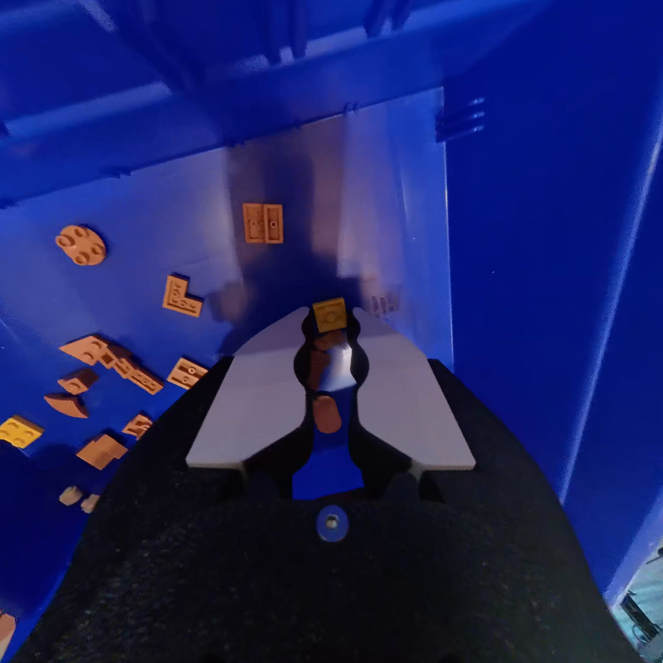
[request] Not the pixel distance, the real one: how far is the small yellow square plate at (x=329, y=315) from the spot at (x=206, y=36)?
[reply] 0.096 m.
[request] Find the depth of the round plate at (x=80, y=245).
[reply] 0.116 m.
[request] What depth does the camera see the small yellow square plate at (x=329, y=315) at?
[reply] 0.132 m.
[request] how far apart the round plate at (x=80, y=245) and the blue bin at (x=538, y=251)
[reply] 0.174 m.
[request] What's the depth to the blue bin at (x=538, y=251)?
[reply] 0.091 m.
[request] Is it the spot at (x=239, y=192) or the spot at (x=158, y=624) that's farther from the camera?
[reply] The spot at (x=239, y=192).
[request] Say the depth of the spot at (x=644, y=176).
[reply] 0.060 m.
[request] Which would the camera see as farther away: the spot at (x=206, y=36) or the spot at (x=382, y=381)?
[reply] The spot at (x=382, y=381).
